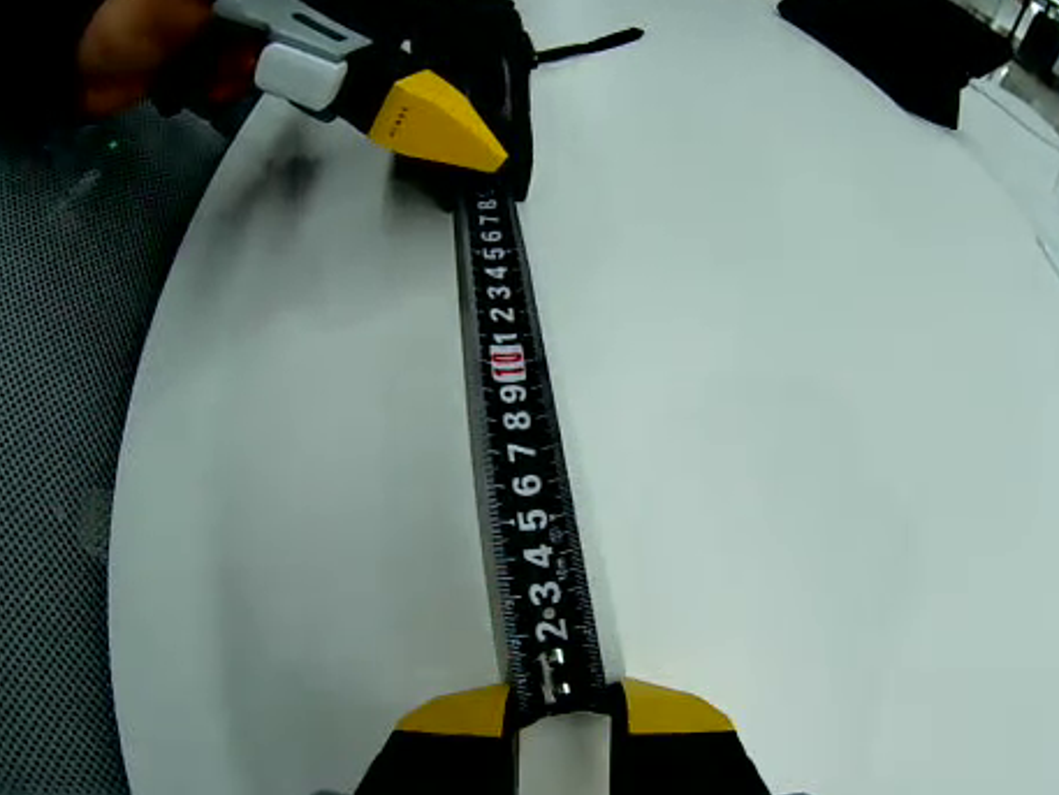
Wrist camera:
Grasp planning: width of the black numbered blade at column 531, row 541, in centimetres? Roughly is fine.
2

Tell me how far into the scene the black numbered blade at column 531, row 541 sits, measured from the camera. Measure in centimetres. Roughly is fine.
12

